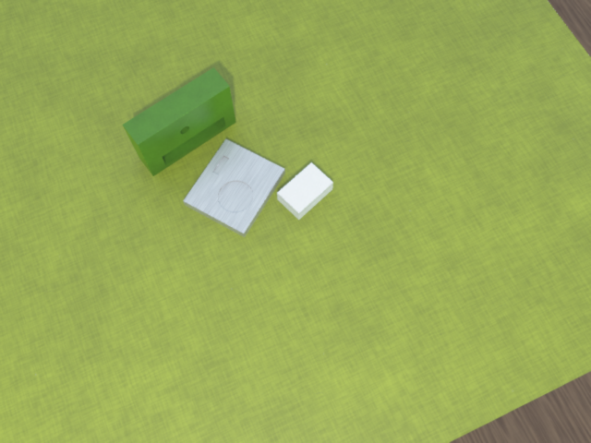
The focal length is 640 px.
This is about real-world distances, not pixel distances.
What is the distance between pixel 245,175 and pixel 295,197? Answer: 6.1 cm
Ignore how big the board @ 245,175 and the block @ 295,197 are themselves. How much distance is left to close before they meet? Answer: 0.9 cm
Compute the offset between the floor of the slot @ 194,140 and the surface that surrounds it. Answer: 0.8 cm
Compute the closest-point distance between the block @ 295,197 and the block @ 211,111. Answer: 10.0 cm
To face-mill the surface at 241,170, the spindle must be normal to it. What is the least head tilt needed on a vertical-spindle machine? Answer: 0°
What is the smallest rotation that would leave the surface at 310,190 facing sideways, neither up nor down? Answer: 90°
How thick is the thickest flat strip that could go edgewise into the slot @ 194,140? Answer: 1.9 cm
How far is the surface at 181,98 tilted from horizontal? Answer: 0°
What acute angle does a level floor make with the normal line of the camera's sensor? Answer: 68°
